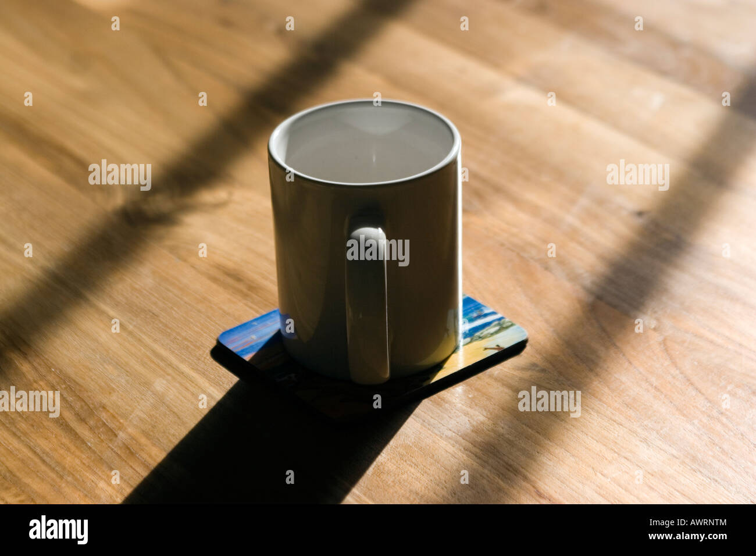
Hey, how wide's the mug handle? [millimeters]
=> Approximately 16 mm.
Hey, how wide's the coffee mug at pixel (367, 238)? [millimeters]
=> Approximately 77 mm.
Length of the coffee mug at pixel (367, 238) (longest side)? [millimeters]
=> Approximately 117 mm.
Need to know how long the mug rim is before moving on. [millimeters]
=> Approximately 80 mm.
How far away does the mug handle sit from the point where this was shot? [millimeters]
=> Approximately 508 mm.
